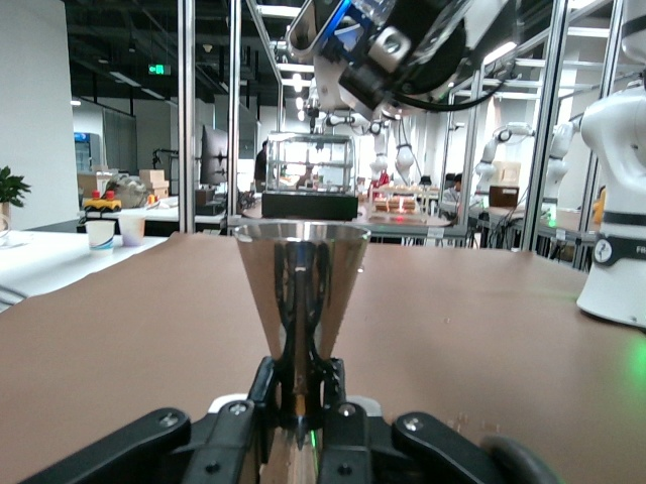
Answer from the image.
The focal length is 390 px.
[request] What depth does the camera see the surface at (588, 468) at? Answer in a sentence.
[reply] Looking through the camera, the surface at (588, 468) is about 31.6 cm away.
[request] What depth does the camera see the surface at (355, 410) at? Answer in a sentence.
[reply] Looking through the camera, the surface at (355, 410) is about 11.9 cm away.
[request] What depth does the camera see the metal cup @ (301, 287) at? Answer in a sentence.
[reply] Looking through the camera, the metal cup @ (301, 287) is about 11.7 cm away.
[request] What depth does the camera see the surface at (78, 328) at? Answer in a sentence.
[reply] Looking through the camera, the surface at (78, 328) is about 53.0 cm away.
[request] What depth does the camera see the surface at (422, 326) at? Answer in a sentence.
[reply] Looking through the camera, the surface at (422, 326) is about 60.5 cm away.
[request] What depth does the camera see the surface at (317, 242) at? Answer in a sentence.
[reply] Looking through the camera, the surface at (317, 242) is about 11.2 cm away.
